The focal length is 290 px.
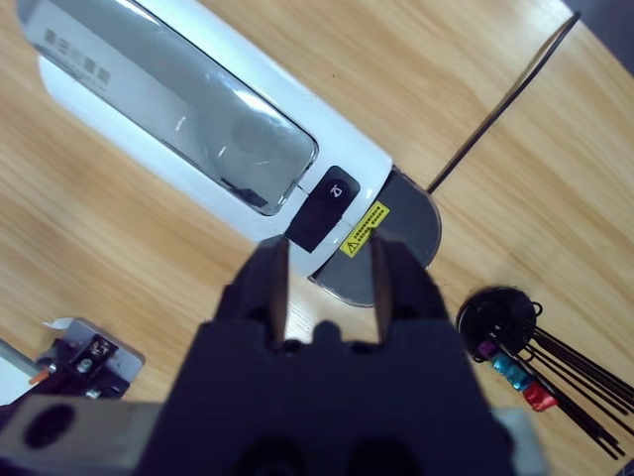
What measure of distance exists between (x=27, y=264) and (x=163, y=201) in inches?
8.24

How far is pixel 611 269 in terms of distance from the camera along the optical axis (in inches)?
16.02

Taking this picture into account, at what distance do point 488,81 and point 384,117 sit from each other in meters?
0.133

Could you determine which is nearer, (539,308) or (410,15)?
(410,15)

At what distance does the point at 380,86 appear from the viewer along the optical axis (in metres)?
0.354

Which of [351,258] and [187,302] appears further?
[187,302]

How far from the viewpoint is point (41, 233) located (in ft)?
1.232

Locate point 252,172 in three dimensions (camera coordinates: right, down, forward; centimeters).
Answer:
(-4.0, -4.3, 15.9)

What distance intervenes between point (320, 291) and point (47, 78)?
0.323 meters

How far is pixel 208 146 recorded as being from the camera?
15.7 centimetres

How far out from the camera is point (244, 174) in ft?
0.524

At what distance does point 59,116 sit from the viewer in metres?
0.349

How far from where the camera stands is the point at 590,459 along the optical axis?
47.6 cm

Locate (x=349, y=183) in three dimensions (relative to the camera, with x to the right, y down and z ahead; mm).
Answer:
(13, -37, 160)

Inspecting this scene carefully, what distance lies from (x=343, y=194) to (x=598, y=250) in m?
0.442

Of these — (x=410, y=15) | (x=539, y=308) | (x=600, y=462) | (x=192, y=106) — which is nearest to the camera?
(x=192, y=106)

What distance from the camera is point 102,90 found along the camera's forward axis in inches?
5.91

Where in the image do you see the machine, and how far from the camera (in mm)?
(199, 130), 155 mm
